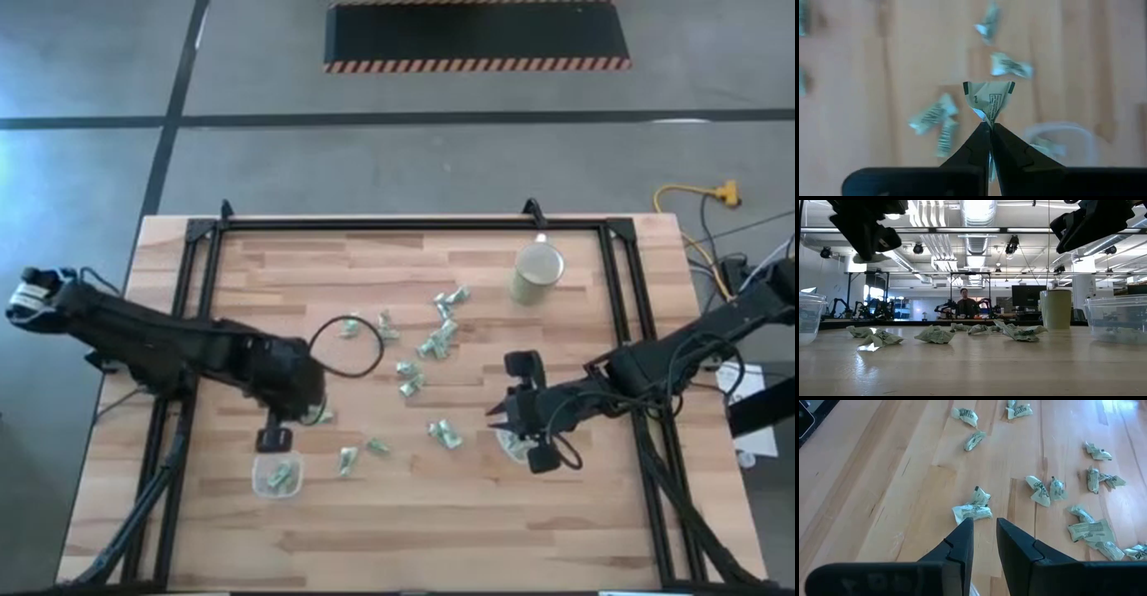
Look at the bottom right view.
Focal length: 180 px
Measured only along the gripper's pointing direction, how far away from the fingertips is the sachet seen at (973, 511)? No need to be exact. about 12 centimetres
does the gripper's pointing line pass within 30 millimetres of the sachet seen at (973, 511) no
